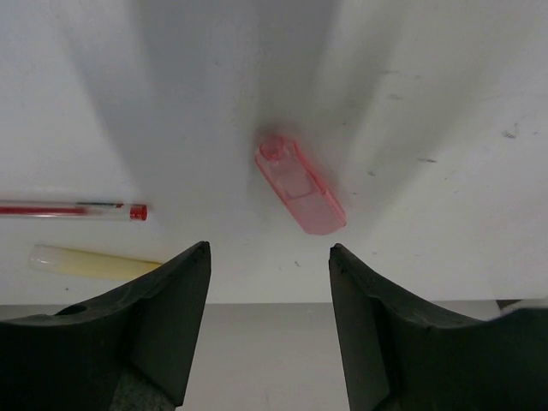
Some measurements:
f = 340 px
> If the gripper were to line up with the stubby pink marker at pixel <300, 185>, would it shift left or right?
Right.
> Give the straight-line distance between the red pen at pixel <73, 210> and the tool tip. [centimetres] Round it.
12 centimetres.
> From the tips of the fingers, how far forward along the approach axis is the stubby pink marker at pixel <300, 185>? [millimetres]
32 millimetres.
